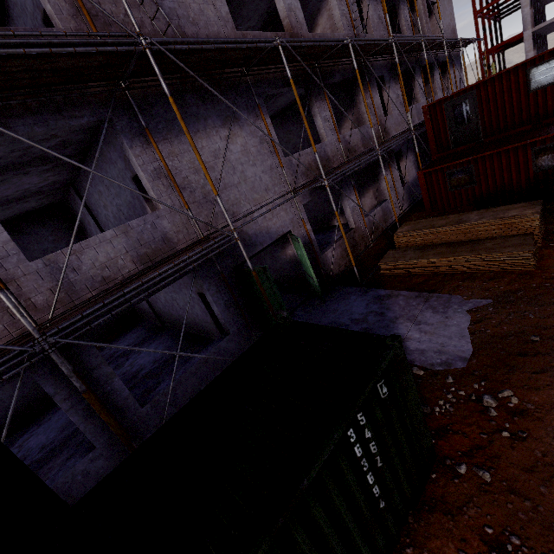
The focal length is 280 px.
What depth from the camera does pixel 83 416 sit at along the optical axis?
233 inches

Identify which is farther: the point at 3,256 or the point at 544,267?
the point at 544,267

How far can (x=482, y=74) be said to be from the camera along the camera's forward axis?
32.3 metres

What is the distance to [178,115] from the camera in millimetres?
5633

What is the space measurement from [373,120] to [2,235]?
51.1ft

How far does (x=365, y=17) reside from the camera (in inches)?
571

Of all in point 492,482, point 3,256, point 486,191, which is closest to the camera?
point 492,482

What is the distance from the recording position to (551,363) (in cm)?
511

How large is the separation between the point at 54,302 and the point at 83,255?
1.11m

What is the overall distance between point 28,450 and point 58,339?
819cm

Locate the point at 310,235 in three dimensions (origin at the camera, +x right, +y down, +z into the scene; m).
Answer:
(1.31, -1.62, 10.91)

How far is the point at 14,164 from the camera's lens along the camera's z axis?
7695 mm

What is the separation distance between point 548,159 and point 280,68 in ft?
34.0

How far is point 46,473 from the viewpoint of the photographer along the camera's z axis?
7594 millimetres

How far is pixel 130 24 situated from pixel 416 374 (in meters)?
10.6

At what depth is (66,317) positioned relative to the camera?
5293mm

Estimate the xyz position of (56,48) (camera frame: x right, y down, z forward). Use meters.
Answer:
(-3.45, -3.59, 4.34)

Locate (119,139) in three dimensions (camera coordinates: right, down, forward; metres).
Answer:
(-3.78, -3.30, 6.66)

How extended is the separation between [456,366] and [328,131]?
33.4 feet

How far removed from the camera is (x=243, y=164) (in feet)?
29.0

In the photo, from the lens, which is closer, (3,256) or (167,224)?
(3,256)

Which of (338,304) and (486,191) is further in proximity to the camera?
(486,191)

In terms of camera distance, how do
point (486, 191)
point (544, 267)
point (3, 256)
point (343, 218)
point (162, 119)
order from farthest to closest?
point (343, 218), point (486, 191), point (544, 267), point (162, 119), point (3, 256)
